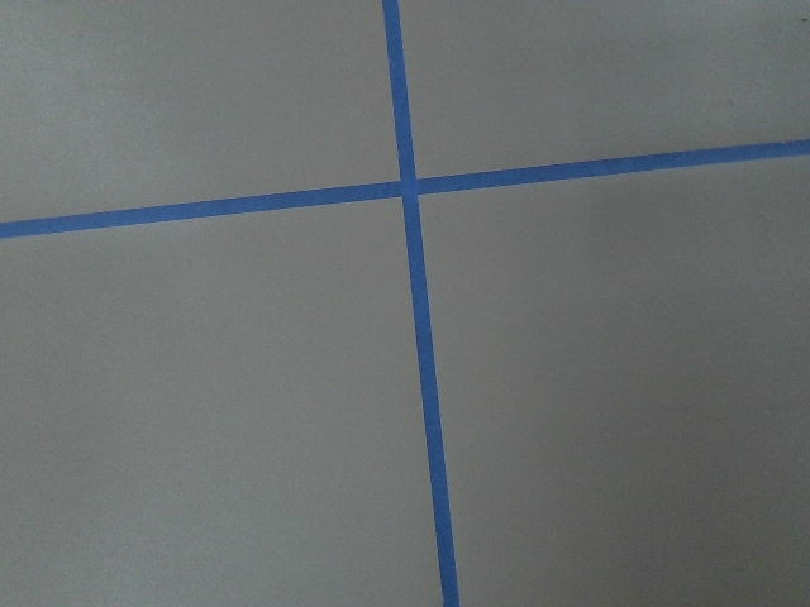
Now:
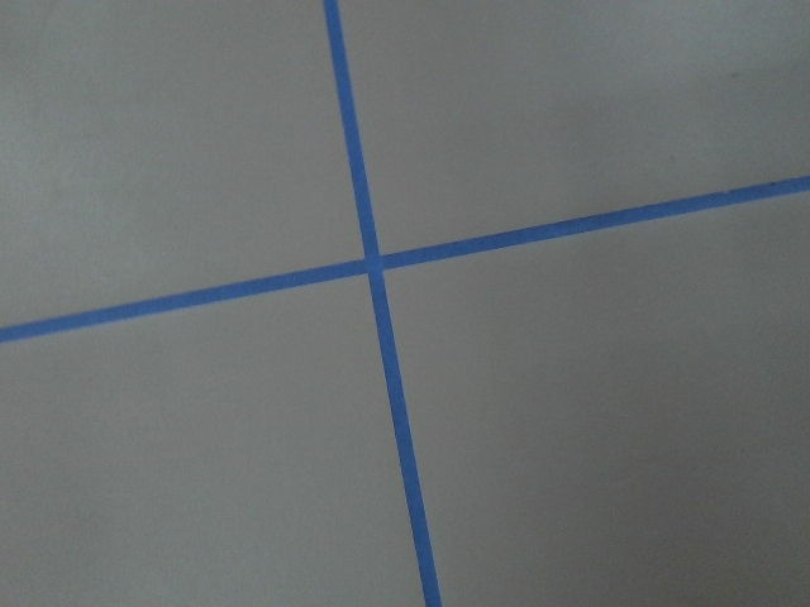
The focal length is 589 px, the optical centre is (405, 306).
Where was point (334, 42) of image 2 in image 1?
out of view
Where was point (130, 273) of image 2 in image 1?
[154, 176]
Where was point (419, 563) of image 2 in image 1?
[432, 493]
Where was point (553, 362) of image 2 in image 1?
[586, 303]
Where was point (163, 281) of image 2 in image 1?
[188, 187]
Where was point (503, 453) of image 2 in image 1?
[526, 391]
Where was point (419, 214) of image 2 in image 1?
[461, 138]
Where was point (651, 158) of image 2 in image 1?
[708, 100]
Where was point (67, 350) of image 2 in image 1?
[84, 251]
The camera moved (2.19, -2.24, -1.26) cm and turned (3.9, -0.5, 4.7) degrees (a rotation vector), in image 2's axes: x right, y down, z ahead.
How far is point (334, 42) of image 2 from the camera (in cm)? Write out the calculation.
Same point in image 1: out of view, so can't triangulate
Depth ≈ 41.4 cm
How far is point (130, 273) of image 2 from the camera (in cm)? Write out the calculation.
Same point in image 1: (154, 176)
Lens distortion: small
Without the rotation = (154, 176) rotated by (-3.9, 0.5, -4.7) degrees = (155, 238)
Disparity in y = 238 − 273 = -35 px
Pixels from centre = 238 − 306 = -68 px
Depth = (focal length × move down − pixels from centre × move ahead) ÷ disparity = (589 × (-2.24) − (-68) × (-1.26)) ÷ (-35) = (-1319.36 − 85.68) ÷ (-35) = -1405.04 ÷ (-35) = 40.1 cm
